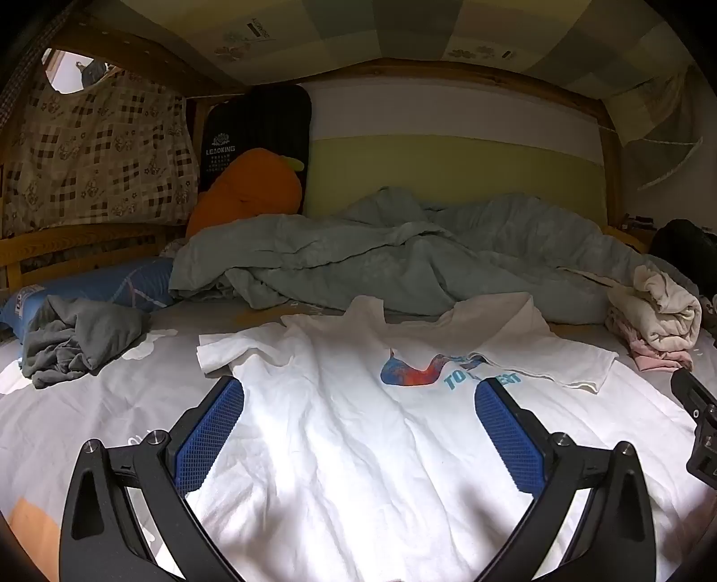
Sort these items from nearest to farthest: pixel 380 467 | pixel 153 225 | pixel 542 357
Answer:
pixel 380 467, pixel 542 357, pixel 153 225

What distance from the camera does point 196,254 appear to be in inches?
23.89

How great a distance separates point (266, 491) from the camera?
136 millimetres

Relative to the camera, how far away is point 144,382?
0.801ft

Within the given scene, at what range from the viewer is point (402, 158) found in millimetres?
956

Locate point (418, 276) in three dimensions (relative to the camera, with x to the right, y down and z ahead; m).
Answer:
(0.123, -0.046, 0.537)

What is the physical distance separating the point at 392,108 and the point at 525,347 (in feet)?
3.338

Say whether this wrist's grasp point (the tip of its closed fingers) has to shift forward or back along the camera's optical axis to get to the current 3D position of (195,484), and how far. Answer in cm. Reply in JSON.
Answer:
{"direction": "back", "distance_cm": 7.3}

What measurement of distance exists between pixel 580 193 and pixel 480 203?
0.629 m

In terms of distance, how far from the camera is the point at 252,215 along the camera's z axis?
856mm

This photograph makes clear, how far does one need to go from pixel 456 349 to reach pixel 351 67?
1.121m

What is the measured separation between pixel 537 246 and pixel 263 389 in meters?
0.741

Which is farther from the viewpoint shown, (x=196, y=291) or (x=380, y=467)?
(x=196, y=291)

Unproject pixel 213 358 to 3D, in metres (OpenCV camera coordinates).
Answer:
(-0.164, 0.068, 0.280)

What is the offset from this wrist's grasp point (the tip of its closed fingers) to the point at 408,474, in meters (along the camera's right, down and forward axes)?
(0.035, 0.084, 0.026)

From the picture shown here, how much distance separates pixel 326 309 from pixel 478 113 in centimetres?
102.0

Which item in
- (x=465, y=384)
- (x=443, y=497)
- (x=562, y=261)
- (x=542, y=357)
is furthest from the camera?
(x=562, y=261)

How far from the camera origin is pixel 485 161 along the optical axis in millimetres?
916

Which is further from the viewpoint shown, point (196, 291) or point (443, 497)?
point (196, 291)

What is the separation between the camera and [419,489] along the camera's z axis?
13.9 centimetres

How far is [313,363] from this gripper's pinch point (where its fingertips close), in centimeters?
18.6

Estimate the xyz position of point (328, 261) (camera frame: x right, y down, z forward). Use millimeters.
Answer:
(-66, -89, 636)

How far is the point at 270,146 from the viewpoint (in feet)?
3.079

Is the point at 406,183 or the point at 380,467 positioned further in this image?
the point at 406,183

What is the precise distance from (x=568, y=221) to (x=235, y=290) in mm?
950

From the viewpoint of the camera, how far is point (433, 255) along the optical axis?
1.802 feet

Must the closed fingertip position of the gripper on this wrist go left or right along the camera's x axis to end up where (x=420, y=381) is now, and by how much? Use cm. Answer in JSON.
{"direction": "right", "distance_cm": 6.9}
